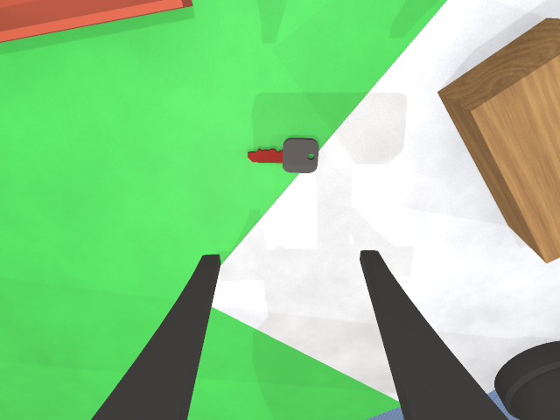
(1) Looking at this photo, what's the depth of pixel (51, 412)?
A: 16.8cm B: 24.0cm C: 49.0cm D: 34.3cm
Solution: D: 34.3cm
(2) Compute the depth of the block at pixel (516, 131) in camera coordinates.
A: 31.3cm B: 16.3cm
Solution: B: 16.3cm
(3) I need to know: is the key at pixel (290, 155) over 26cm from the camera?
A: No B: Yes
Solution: A: No
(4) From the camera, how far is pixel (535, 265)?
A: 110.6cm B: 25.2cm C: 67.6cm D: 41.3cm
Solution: B: 25.2cm
